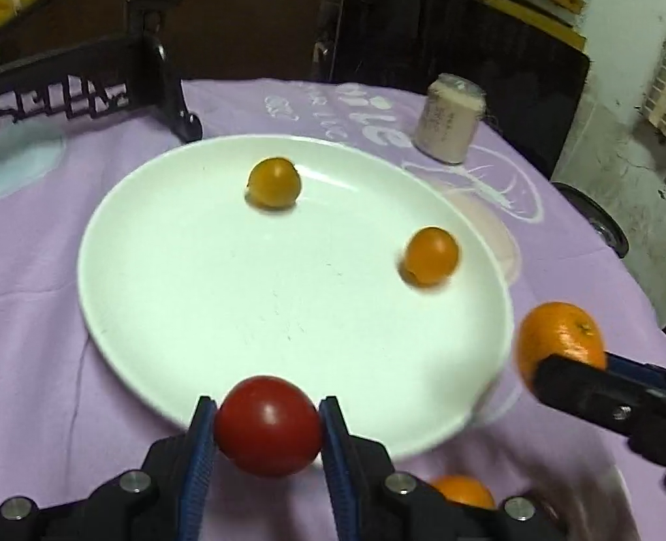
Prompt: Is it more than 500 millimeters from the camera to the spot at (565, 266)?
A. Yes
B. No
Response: B

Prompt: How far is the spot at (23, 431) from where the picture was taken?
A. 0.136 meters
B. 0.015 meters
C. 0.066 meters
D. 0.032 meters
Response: A

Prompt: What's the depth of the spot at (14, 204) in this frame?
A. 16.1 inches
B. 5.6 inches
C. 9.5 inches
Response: C

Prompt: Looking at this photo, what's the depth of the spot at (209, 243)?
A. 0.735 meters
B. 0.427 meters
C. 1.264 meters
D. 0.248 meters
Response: D

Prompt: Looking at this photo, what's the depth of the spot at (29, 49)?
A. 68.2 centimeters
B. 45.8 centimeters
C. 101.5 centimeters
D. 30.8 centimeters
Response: A

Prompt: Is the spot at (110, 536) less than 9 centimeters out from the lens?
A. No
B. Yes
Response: B

